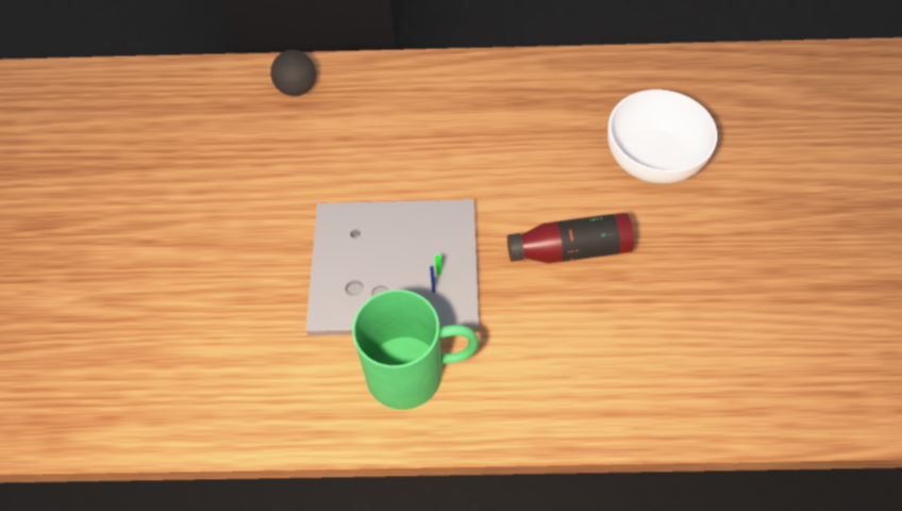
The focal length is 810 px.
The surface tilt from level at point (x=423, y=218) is 0°.
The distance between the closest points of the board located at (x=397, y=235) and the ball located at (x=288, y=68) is 16.6 centimeters.
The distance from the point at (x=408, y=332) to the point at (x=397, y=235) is 12.4 centimeters.
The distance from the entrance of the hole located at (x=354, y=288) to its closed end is 0.8 centimeters.
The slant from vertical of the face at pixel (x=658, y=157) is 90°.
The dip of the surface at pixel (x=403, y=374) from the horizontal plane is 90°.
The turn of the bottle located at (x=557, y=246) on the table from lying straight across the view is 8°.
